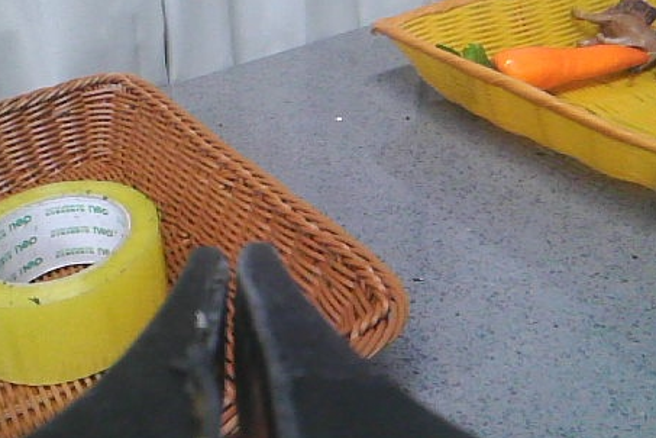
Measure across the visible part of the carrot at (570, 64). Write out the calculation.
Actual size ≈ 2.9 cm
Edge pixels: (570, 48), (571, 83)
Apparent size = sqrt((571 - 570)^2 + (83 - 48)^2) = 35 px
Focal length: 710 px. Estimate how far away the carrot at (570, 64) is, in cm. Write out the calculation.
Depth = focal length * actual size / apparent size = 710 * 2.9 / 35 = 58.8 cm
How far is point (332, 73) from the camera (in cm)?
68.7
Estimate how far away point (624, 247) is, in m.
0.423
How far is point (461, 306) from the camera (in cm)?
39.1
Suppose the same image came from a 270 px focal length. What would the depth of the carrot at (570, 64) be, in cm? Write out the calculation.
Depth = focal length * actual size / apparent size = 270 * 2.9 / 35 = 22.4 cm
